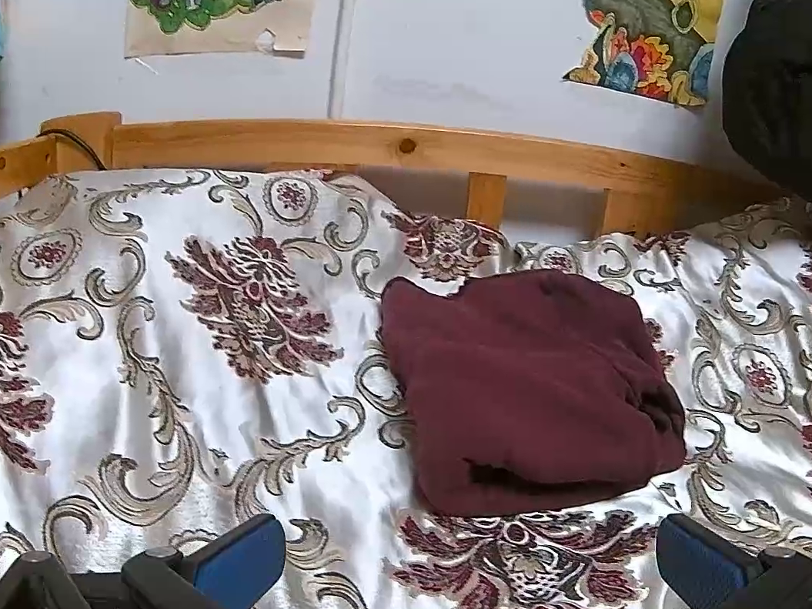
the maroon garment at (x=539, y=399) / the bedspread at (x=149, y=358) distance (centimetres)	27.4
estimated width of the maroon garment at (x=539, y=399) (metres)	0.204
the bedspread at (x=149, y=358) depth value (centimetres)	35.6
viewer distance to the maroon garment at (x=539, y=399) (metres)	0.395
